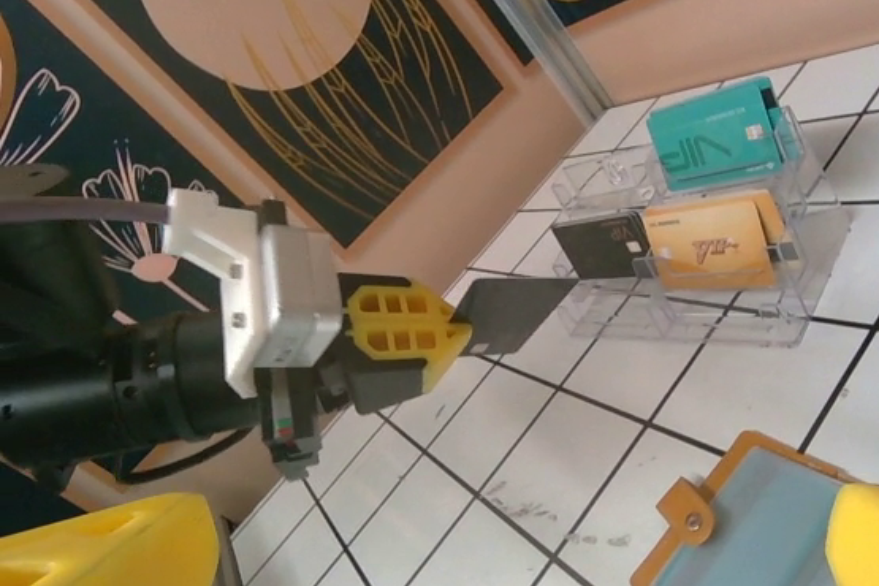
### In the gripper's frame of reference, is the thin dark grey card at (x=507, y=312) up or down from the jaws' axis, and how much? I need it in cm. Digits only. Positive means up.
-8.0

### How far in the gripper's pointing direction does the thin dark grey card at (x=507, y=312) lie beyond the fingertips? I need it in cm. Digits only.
21.4

